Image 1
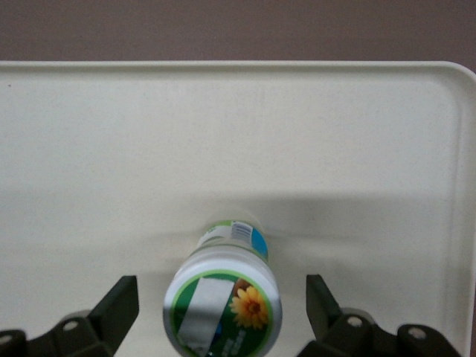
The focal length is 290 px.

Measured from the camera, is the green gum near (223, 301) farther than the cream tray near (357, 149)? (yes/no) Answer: No.
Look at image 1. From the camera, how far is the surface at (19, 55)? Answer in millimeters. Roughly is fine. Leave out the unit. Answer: 203
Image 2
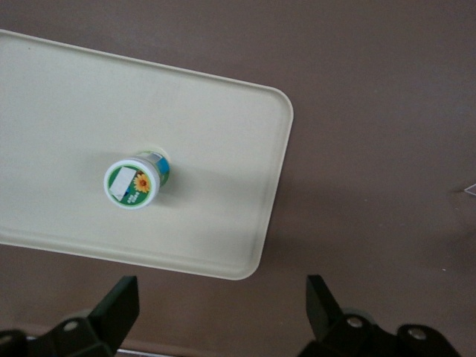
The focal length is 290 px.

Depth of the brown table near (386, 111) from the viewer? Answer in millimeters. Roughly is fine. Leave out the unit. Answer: 376
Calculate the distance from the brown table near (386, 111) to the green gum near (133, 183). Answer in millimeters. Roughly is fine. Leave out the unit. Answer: 328
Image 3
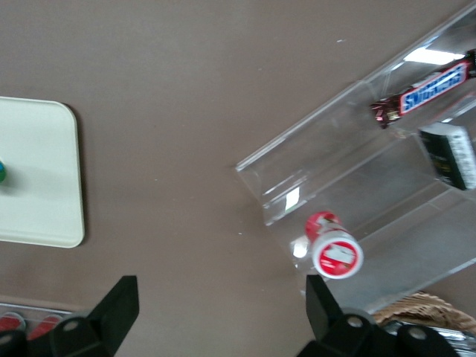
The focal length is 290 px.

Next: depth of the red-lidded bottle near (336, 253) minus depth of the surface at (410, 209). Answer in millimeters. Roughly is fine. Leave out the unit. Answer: -157
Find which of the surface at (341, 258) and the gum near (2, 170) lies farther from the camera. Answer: gum near (2, 170)
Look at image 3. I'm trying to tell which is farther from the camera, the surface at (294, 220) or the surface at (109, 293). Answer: surface at (294, 220)
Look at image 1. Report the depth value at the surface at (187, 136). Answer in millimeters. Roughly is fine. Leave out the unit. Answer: 204
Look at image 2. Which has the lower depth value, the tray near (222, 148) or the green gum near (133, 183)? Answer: green gum
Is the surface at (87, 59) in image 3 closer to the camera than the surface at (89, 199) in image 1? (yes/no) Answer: No.
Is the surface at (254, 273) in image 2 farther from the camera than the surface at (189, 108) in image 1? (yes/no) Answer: Yes.
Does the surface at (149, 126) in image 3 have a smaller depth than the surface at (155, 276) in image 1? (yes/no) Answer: No.
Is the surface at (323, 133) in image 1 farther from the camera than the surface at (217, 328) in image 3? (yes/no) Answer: No.
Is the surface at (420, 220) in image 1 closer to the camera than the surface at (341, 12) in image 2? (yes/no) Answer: Yes.
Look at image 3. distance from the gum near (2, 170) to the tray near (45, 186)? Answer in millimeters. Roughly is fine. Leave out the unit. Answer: 76
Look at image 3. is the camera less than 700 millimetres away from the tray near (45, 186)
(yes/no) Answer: Yes.
